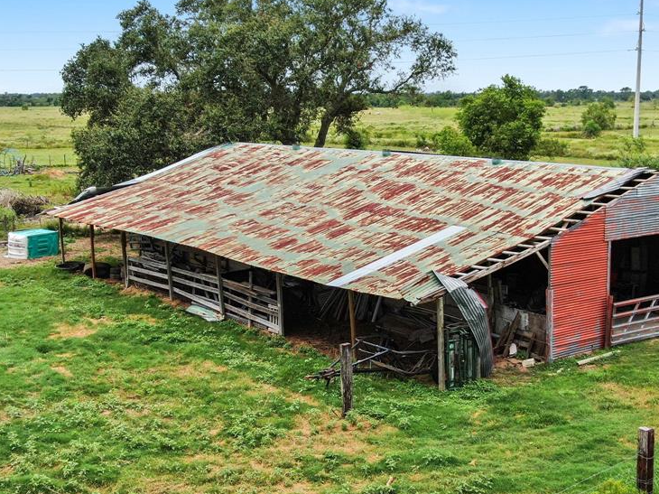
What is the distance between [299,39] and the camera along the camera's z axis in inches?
1720

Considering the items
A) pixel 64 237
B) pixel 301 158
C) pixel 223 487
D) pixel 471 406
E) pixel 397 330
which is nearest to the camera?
pixel 223 487

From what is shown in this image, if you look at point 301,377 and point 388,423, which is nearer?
point 388,423

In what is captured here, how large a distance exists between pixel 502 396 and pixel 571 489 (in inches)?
173

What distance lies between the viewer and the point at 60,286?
3036 cm

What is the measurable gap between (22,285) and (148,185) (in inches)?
250

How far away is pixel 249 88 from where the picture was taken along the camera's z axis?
144 ft

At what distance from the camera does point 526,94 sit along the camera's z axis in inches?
2240

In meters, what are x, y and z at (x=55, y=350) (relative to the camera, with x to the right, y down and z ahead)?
(-7.15, 2.71, 22.61)

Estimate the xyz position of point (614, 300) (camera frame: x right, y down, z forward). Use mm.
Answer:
(7711, 1442, 22933)

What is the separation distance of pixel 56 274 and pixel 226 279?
29.9 ft

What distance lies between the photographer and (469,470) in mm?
14504

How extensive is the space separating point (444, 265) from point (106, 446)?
8.26 meters

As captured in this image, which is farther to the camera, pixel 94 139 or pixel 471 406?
pixel 94 139

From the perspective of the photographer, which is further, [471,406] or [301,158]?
[301,158]

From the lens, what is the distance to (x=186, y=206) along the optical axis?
98.1ft

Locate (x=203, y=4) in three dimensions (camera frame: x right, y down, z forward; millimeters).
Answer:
(-7740, -14889, 52922)

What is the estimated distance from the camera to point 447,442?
15746 mm

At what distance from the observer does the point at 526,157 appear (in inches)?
2198

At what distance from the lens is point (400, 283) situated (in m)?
19.0

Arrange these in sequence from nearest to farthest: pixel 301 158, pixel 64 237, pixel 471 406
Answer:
pixel 471 406 → pixel 301 158 → pixel 64 237

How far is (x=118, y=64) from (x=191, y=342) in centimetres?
2675

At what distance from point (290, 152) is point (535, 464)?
70.3 ft
